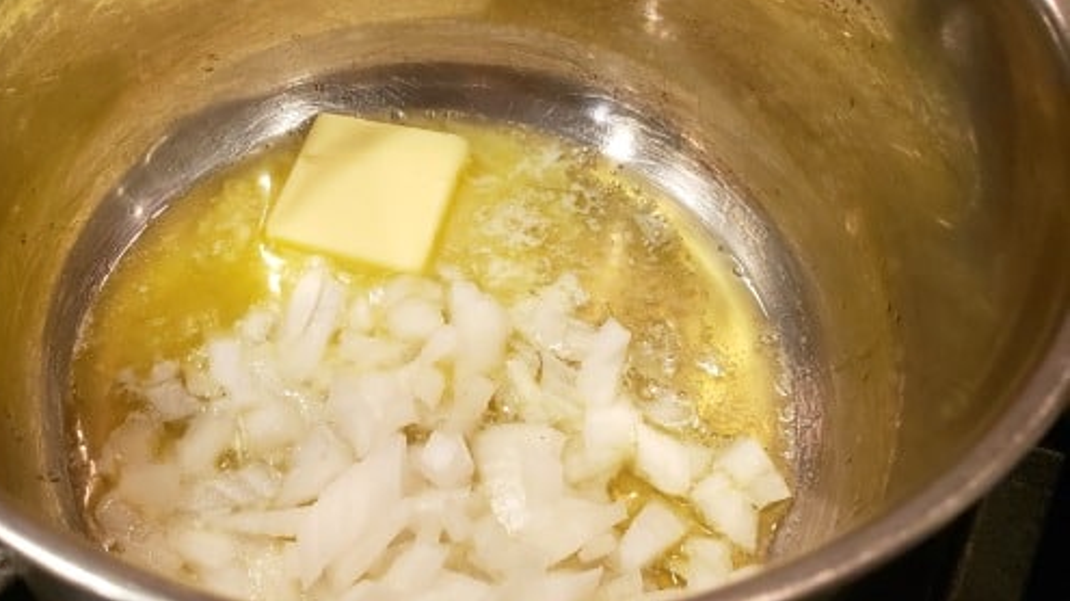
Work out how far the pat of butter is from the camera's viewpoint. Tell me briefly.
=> Maybe 14.5 inches.
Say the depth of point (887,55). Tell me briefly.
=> Somewhere near 13.1 inches.
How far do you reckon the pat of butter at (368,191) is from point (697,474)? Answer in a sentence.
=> I'd say 3.4 inches.
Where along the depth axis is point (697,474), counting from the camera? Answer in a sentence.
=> It's roughly 13.1 inches from the lens.
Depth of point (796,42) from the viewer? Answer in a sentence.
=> The camera is 13.9 inches from point (796,42).
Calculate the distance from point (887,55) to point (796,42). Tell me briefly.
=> Best guess: 0.9 inches.
